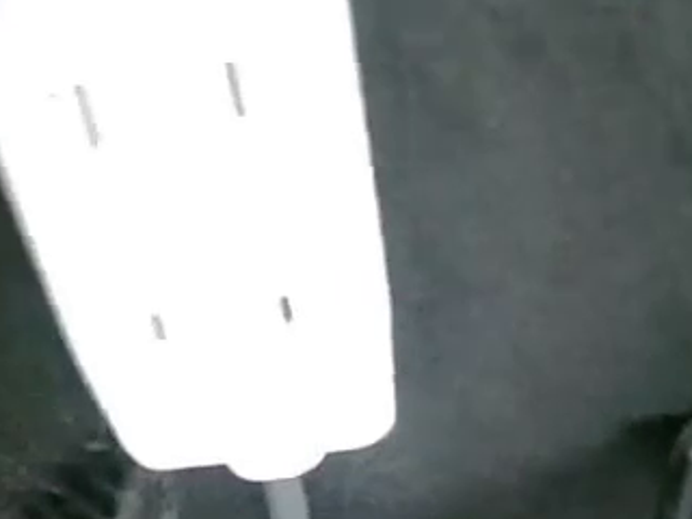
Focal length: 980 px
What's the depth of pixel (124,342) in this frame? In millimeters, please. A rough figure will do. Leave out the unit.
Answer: 111
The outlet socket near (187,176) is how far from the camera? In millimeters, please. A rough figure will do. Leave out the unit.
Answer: 102
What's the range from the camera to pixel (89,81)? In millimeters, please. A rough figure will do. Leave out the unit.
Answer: 93
